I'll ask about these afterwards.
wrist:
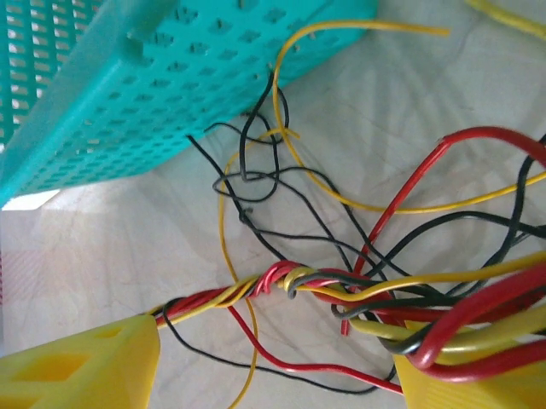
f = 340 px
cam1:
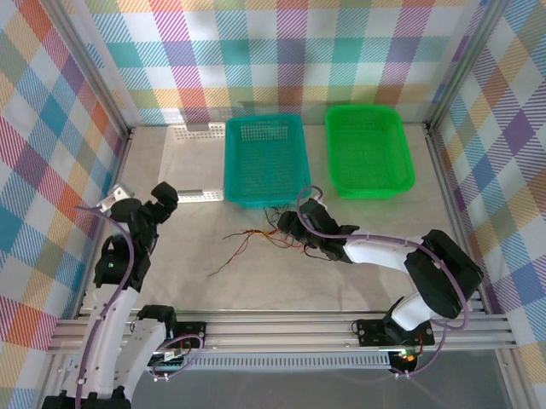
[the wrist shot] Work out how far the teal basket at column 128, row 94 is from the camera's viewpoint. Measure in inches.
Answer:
Approximately 4.4 inches.
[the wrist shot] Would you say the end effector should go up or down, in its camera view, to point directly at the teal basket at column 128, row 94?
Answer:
Up.
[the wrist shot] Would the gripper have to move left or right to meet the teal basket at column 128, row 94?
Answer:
Left.
